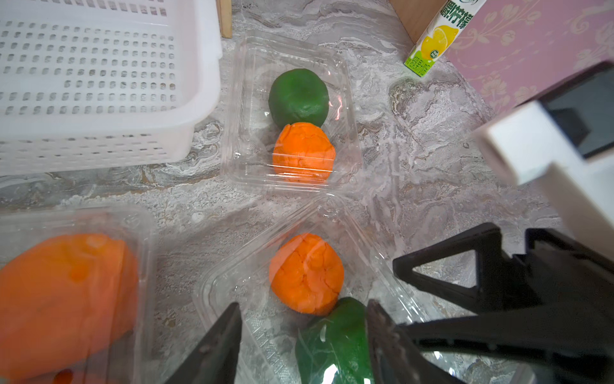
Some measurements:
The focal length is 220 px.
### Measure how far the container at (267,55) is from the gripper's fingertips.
0.339 meters

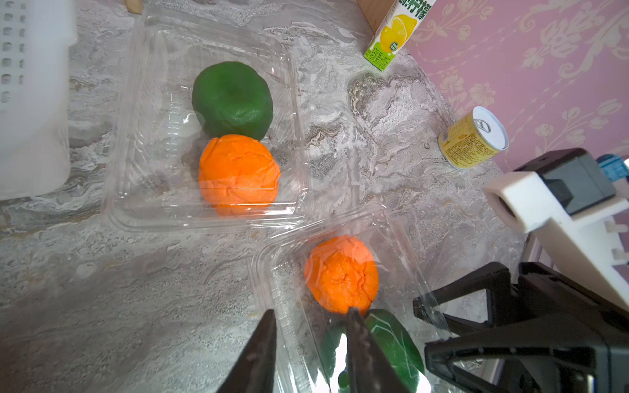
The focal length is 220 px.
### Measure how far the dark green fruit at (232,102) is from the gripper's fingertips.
0.166 meters

